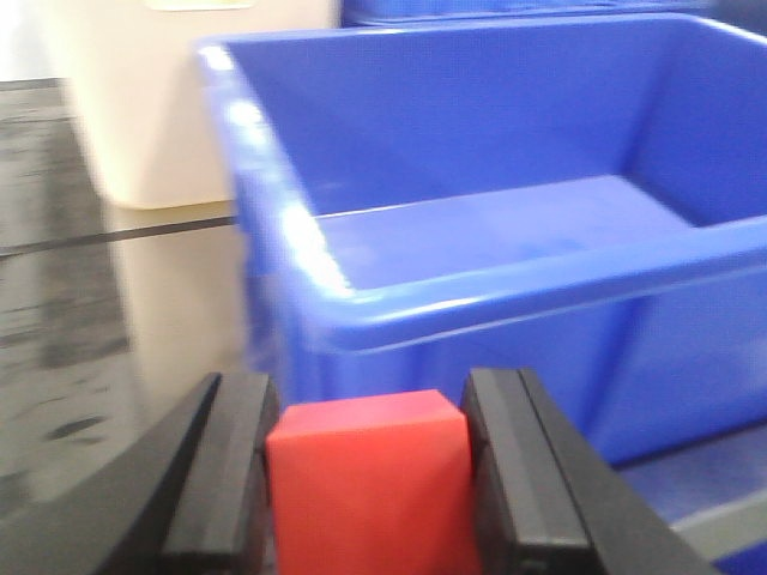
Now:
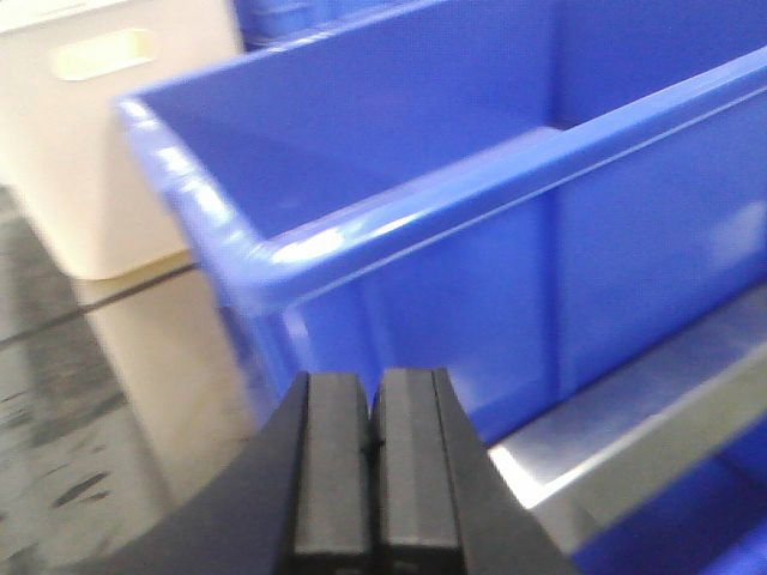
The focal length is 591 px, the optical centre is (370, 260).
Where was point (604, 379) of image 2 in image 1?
[619, 472]
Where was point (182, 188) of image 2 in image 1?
[259, 176]
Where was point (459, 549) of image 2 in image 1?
on the gripper
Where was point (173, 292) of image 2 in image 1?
[203, 243]
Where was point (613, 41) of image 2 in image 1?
[709, 113]
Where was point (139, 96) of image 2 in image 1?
[228, 44]
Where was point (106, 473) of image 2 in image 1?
[103, 418]
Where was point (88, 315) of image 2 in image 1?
[114, 244]
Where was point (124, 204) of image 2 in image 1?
[178, 142]
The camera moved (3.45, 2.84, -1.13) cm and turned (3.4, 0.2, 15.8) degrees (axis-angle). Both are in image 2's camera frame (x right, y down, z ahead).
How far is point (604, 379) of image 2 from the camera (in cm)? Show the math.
In image 1: (619, 472)
Lens distortion: small
Without the rotation = (619, 472) rotated by (-3.4, -0.2, -15.8) degrees = (675, 434)
Parallax in x = 675 - 604 = 71 px
Pixels from centre = 675 - 370 = 305 px
Depth = (focal length * move right - pixels from centre * move ahead) / parallax = (591 * 3.45 - 305 * (-1.13)) / 71 = (2038.95 - (-344.65)) / 71 = 2383.6 / 71 = 33.6 cm
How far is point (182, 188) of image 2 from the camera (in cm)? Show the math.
In image 1: (259, 176)
Lens distortion: small
Without the rotation = (259, 176) rotated by (-3.4, -0.2, -15.8) degrees = (244, 244)
Parallax in x = 244 - 182 = 62 px
Pixels from centre = 244 - 370 = -126 px
Depth = (focal length * move right - pixels from centre * move ahead) / parallax = (591 * 3.45 - (-126) * (-1.13)) / 62 = (2038.95 - 142.38) / 62 = 1896.57 / 62 = 30.6 cm
